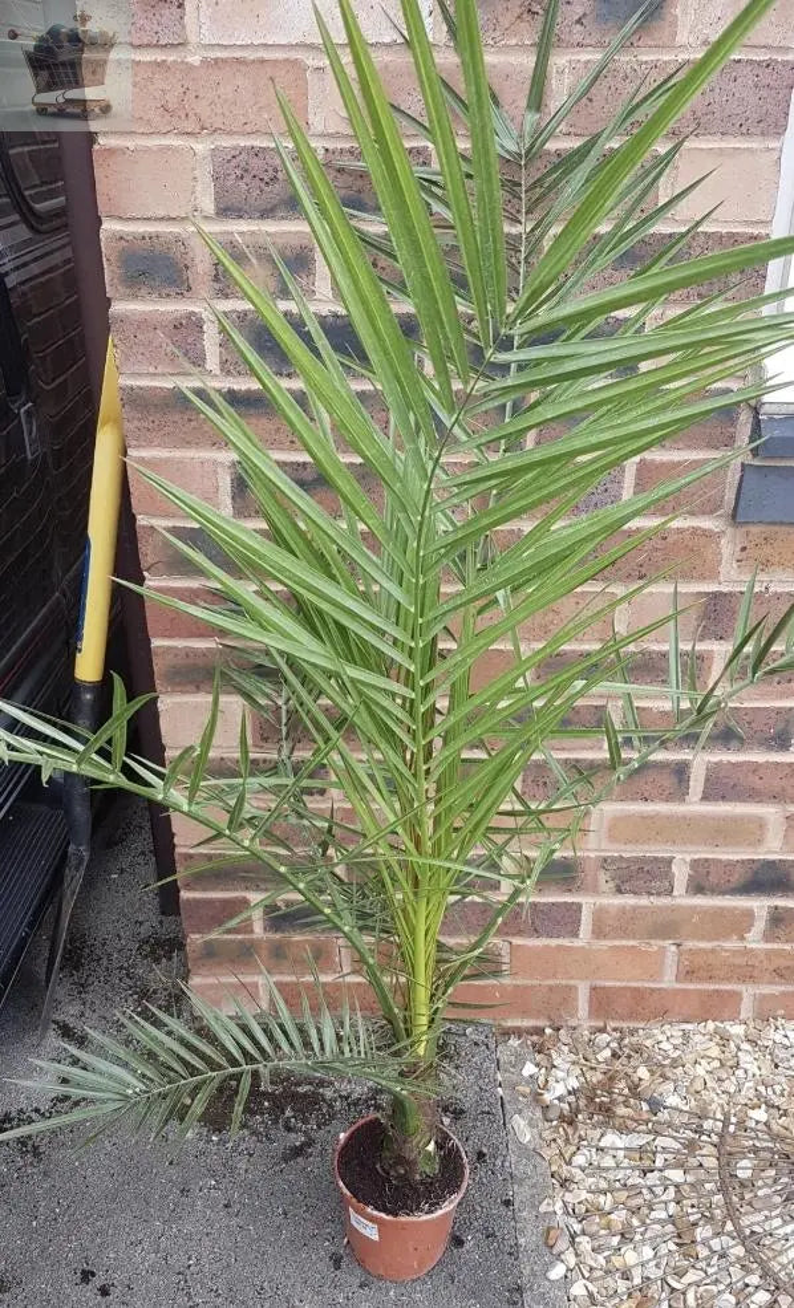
range to the spot at (259,16): 5.1 feet.
est. distance the terracotta plant pot located at (396,1233) to the spot at (12,881): 2.6 feet.
range to the plant pot rim: 5.3 feet.
the yellow pole handle depth value: 6.1 feet.
the brick located at (410,94) z-depth: 5.2 feet.
depth at the terracotta plant pot: 5.4 feet.
3D dist the plant pot rim located at (400,1215) to the brick located at (410,94): 4.2 feet.
